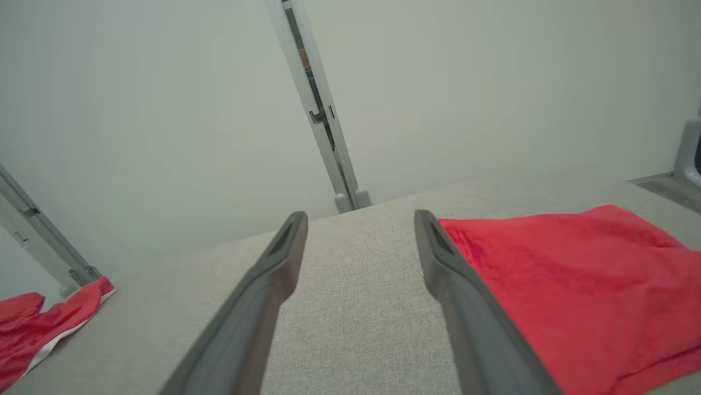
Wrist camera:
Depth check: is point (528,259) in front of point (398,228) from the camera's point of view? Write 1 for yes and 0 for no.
1
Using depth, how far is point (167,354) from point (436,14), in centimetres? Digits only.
80.7
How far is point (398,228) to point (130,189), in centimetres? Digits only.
88.6
